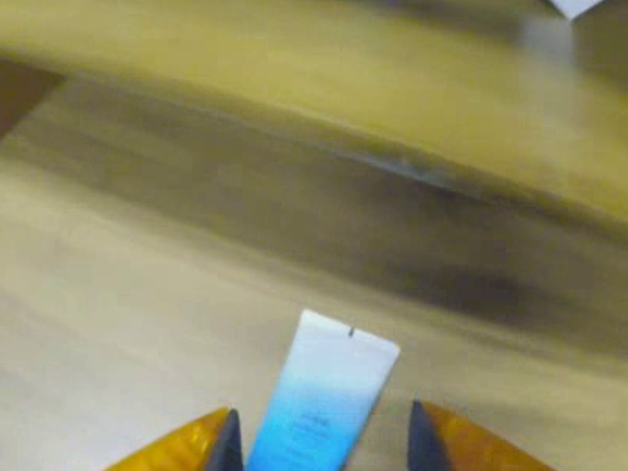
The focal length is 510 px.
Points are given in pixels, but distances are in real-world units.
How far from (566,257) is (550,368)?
76 mm

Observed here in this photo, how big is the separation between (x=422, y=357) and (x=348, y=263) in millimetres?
64

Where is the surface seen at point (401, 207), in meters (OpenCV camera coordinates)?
(0.048, -0.017, 0.276)

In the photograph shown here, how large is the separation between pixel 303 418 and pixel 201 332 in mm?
69

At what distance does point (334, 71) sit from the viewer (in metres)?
0.18

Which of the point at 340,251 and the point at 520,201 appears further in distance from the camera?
the point at 340,251

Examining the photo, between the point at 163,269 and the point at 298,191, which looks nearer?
the point at 163,269

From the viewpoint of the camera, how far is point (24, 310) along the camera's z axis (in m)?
0.23

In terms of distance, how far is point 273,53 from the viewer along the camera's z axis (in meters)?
0.18

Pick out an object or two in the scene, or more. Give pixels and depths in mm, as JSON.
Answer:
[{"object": "tube", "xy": [312, 429], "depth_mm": 184}, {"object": "countertop", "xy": [318, 63], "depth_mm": 178}]

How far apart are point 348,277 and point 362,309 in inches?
0.77

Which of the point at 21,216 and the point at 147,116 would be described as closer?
the point at 21,216

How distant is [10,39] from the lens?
0.17 meters

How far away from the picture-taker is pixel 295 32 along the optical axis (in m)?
0.19

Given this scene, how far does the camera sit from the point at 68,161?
0.917 feet

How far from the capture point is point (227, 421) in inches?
5.41

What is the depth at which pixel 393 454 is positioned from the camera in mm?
201

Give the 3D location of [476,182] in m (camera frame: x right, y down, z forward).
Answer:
(0.051, -0.019, 0.153)
